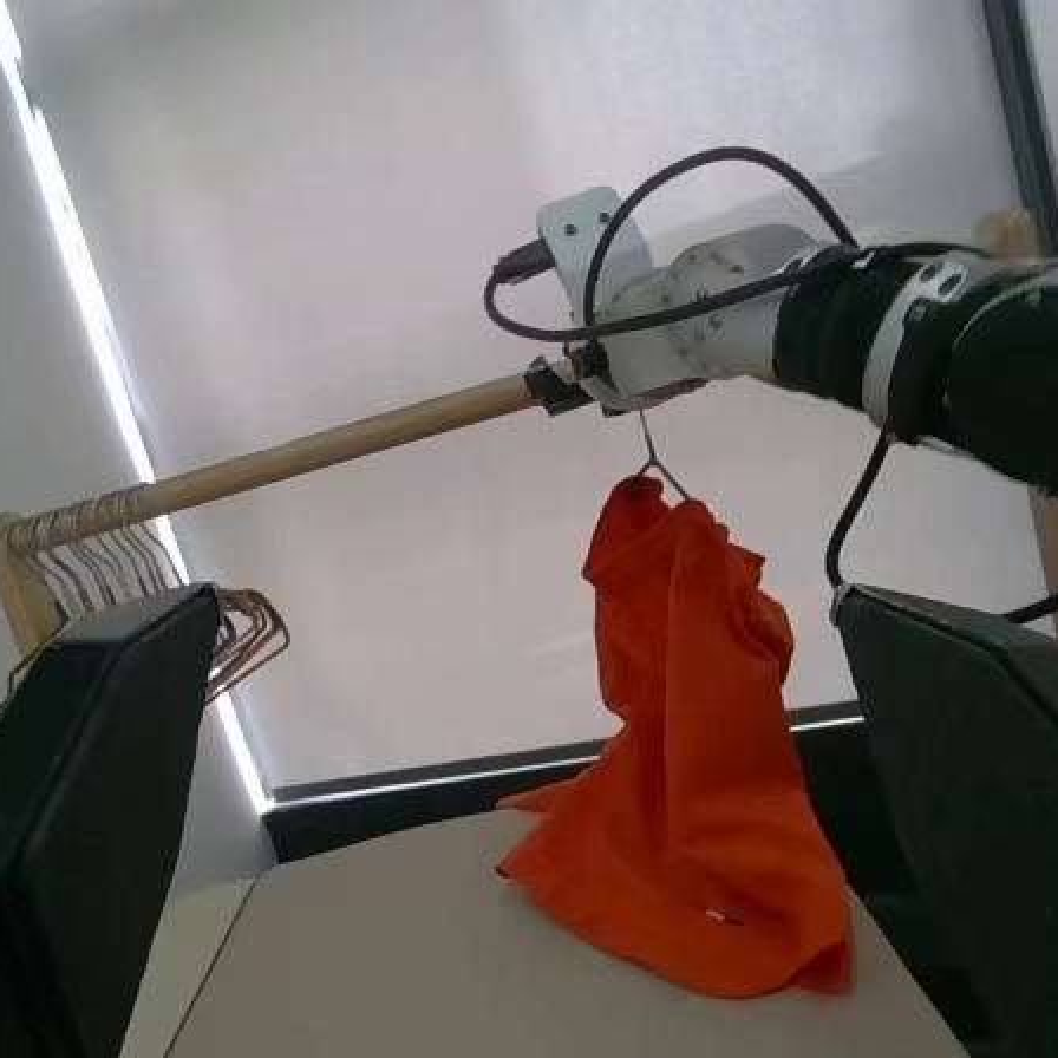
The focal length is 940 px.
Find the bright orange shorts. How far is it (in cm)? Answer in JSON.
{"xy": [693, 756], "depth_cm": 52.4}
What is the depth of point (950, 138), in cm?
114.7
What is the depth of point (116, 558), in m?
0.73
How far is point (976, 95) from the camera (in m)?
1.13
